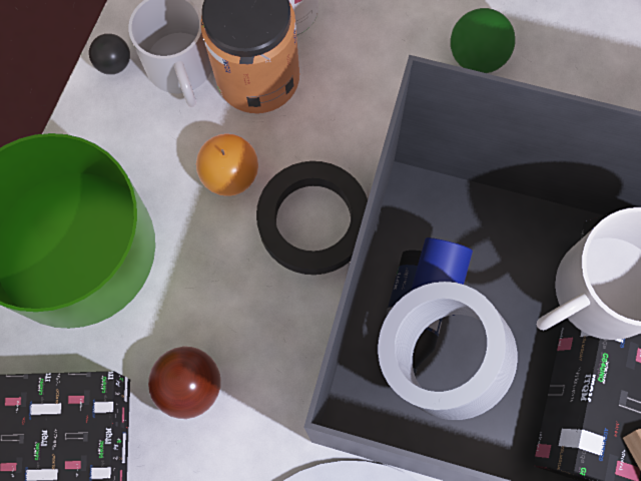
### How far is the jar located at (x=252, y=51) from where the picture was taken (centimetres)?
77.3 cm

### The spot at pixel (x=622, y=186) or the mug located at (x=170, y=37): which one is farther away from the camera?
The mug located at (x=170, y=37)

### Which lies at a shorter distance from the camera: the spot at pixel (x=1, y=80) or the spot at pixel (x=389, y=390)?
The spot at pixel (x=389, y=390)

